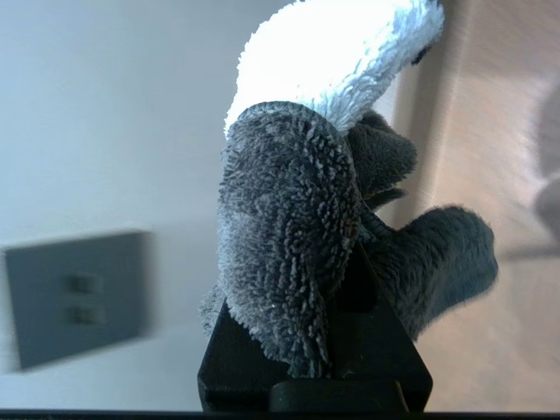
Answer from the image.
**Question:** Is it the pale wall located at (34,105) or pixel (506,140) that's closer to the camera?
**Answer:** the pale wall located at (34,105)

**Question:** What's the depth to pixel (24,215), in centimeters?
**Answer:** 24.9 centimeters

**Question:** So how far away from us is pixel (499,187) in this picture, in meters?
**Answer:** 0.376 meters

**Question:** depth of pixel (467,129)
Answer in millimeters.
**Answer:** 392 millimeters

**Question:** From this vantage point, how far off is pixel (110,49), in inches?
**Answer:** 9.9 inches

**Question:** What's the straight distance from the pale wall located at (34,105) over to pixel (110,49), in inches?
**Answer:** 2.5 inches

